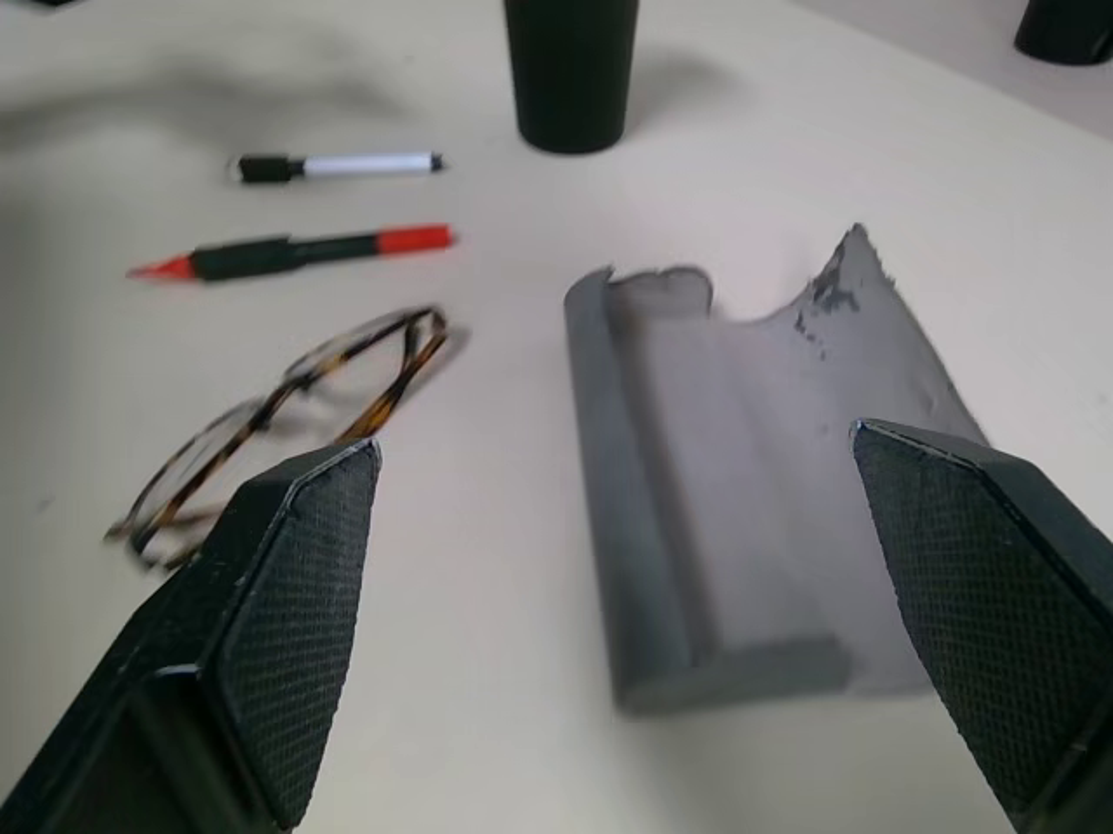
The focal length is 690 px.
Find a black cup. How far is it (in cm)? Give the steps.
Position in the image: (569, 44)
Edge pixels: (513, 77), (628, 77)
Size in the image = 628 - 513 = 115 px
Real size ≈ 6.0 cm
Distance = focal length · real size / size in the image = 690 · 6.0 / 115 = 36.0 cm
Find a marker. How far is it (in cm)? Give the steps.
Position in the image: (268, 256)
Edge pixels: (129, 275), (452, 231)
Size in the image = √((452 - 129)² + (275 - 231)²) = 326 px
Real size ≈ 14.8 cm
Distance = focal length · real size / size in the image = 690 · 14.8 / 326 = 31.3 cm
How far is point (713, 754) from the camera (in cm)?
16.5
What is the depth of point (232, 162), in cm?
37.5
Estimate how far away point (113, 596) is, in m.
0.200
